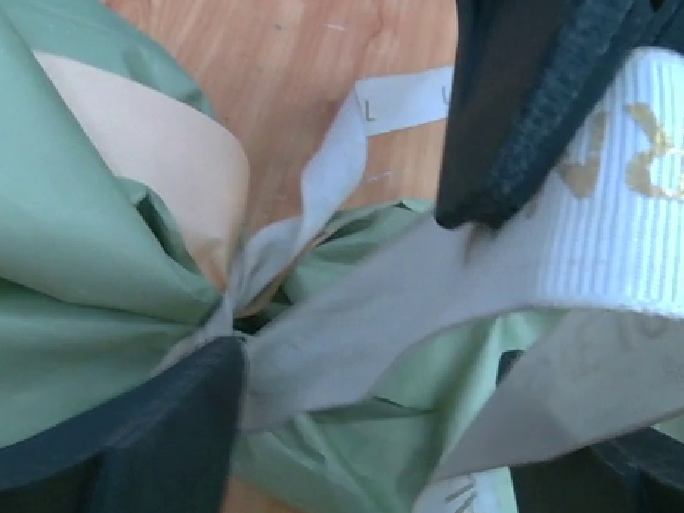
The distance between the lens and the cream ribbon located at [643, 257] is 5.5 centimeters.
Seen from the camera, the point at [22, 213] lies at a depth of 15.6 centimeters.
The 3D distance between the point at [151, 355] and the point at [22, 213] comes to 6.0 centimeters.
